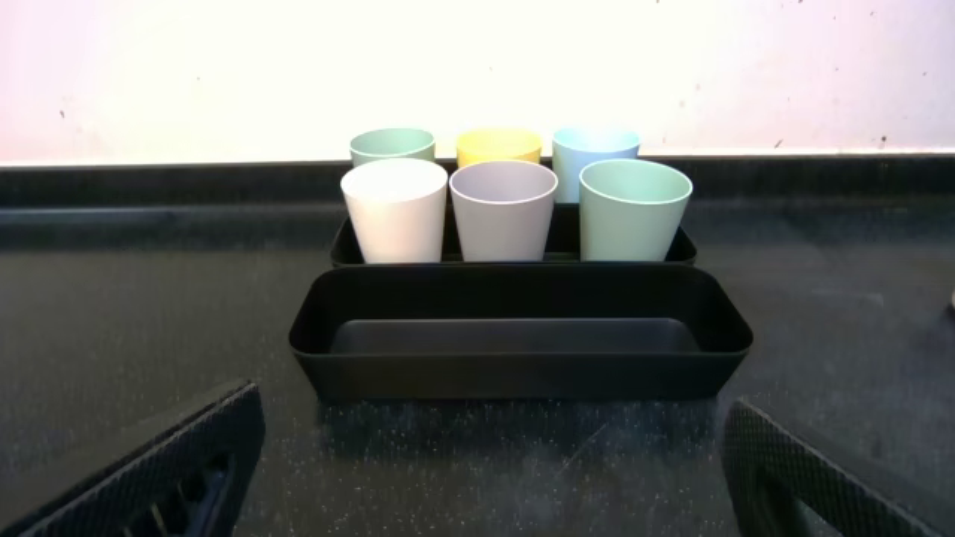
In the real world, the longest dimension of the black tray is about 26.6 cm.
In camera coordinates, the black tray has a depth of 33.6 cm.
